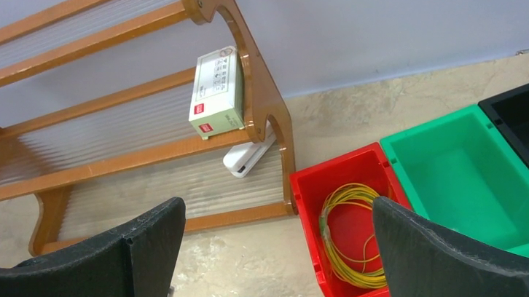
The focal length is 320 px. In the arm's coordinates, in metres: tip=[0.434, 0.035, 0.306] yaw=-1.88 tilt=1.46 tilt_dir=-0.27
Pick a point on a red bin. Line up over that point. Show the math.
Red bin: pixel (306, 202)
Spot straight below the gripper: (353, 295)
Gap right in the picture ≈ -0.043 m
Gap up in the picture ≈ 0.109 m
Picture right, in the arm's axes = (cos(yaw), sin(yaw)) = (cos(-1.88), sin(-1.88)) = (-0.304, -0.953)
Picture up, in the arm's axes = (-sin(yaw), cos(yaw)) = (0.953, -0.304)
Move = gap right × picture right + gap up × picture up = -0.043 × (-0.304, -0.953) + 0.109 × (0.953, -0.304) = (0.117, 0.008) m
Goal = tip + move = (0.434, 0.035) + (0.117, 0.008) = (0.551, 0.043) m
Length of the move = √(0.117² + 0.008²) = 0.117 m
Lined up before the move (within 0.02 m)? 0.117 ≥ 0.02, so no
